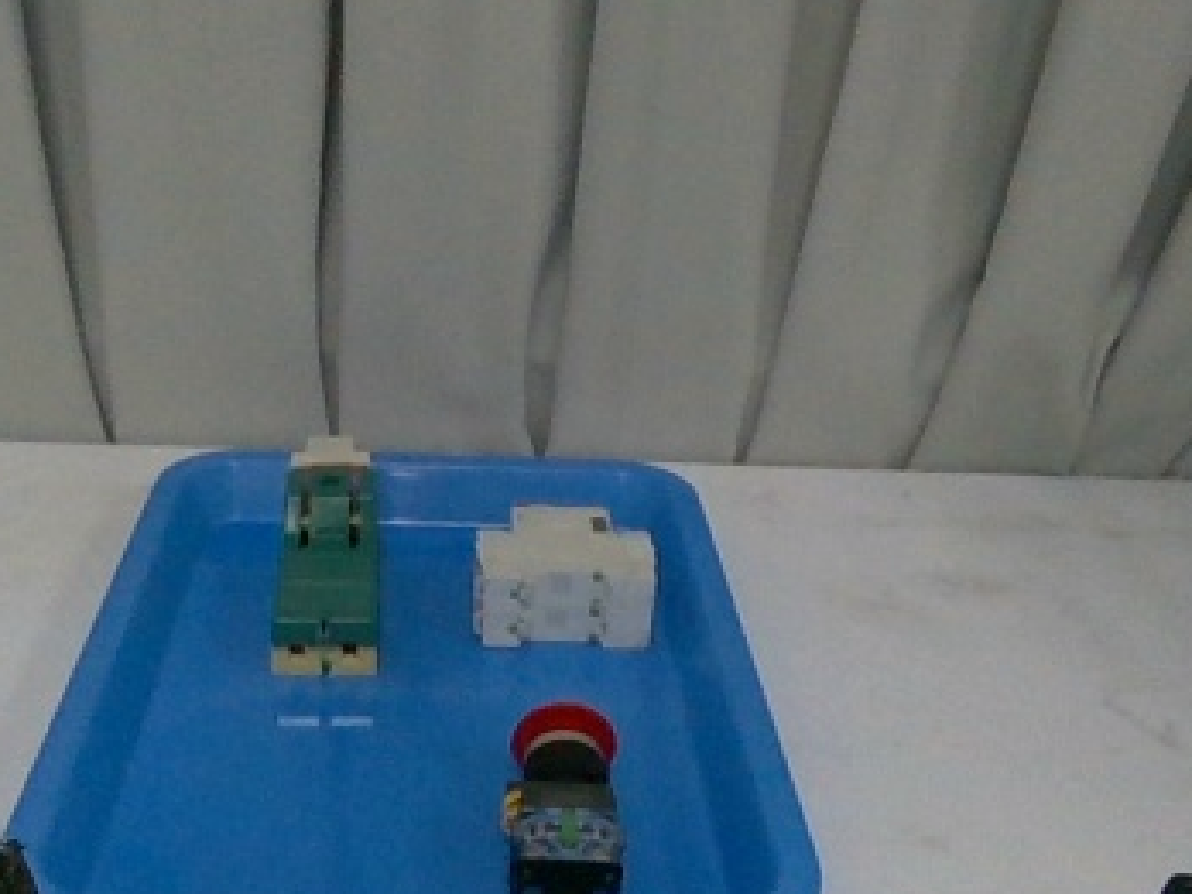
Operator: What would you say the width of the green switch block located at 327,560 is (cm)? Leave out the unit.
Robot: 4.1
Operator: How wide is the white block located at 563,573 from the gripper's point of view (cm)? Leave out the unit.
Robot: 7.5
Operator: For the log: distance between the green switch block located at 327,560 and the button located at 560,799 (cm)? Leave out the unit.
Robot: 17.7
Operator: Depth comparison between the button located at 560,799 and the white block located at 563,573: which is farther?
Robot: white block
